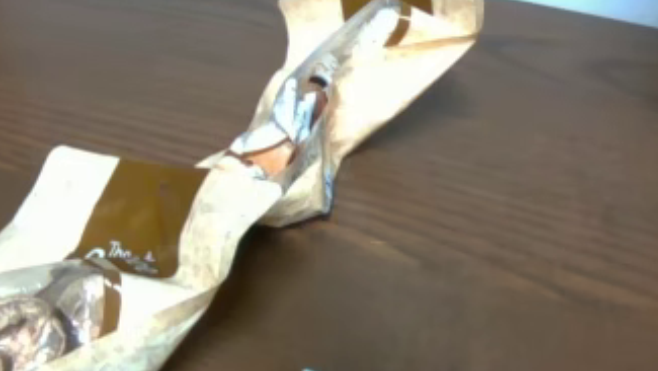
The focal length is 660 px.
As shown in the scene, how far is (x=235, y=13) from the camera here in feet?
1.726

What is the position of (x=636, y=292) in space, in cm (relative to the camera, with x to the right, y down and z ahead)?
(15.5, 5.4, 31.7)

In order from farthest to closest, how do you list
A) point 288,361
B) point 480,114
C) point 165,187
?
point 480,114
point 165,187
point 288,361

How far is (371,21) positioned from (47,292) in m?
0.212

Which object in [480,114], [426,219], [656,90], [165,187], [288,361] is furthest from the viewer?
[656,90]

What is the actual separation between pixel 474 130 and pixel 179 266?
0.229 meters

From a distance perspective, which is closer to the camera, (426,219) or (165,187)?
(165,187)

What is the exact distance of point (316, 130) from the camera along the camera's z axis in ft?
1.026

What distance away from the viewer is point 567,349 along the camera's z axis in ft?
0.939

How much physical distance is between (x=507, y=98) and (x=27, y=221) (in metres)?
0.308

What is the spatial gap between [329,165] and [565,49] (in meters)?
0.275

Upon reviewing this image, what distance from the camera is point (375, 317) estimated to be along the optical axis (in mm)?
295

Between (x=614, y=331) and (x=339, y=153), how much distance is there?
0.555 feet

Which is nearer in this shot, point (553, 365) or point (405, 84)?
point (553, 365)

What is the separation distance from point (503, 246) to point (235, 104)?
192 mm

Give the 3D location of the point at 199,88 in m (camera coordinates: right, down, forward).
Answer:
(-0.083, -0.062, 0.439)

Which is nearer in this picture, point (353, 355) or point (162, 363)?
point (162, 363)

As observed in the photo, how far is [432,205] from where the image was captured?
360 mm

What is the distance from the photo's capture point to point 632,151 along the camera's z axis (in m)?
0.415

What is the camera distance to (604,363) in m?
0.281

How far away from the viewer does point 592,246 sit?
34.1 centimetres

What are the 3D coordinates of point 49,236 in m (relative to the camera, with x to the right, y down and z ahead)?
(-0.130, 0.024, 0.315)

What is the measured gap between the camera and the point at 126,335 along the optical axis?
9.24 inches
